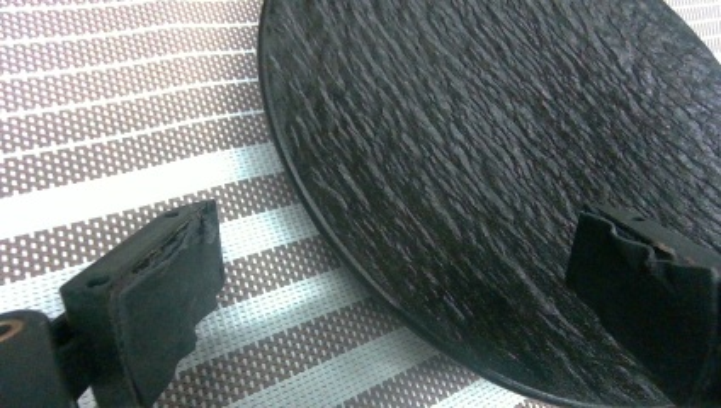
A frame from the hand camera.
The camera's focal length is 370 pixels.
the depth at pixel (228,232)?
0.105 m
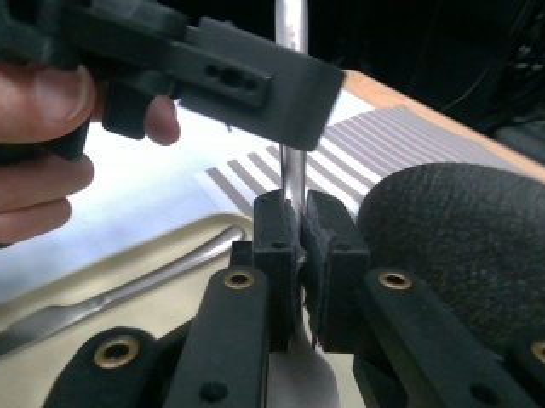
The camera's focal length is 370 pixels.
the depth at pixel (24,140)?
0.110 m
